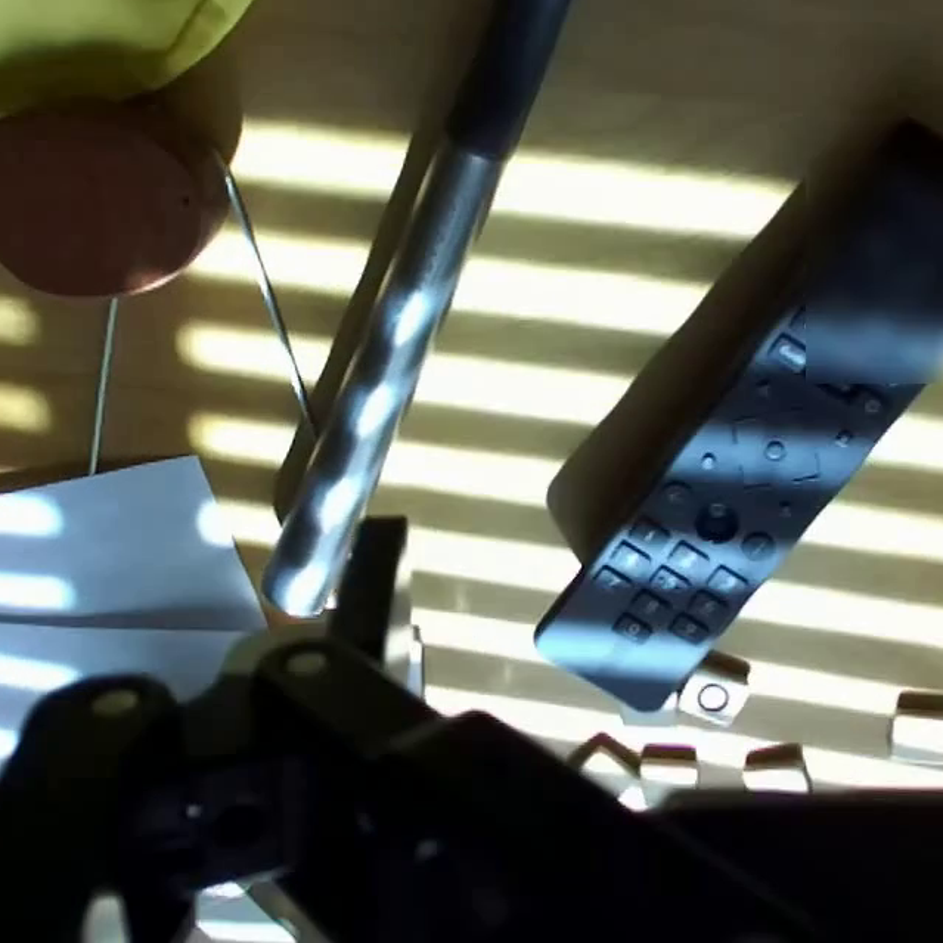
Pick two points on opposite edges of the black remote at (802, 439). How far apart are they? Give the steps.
Real size ~ 4.3 cm
Edge pixels: (729, 383), (851, 476)
Size in pixels = sqrt((851 - 729)**2 + (476 - 383)**2) = 153 px
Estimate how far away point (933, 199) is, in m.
0.261
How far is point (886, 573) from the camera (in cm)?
32.7
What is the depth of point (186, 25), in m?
0.278
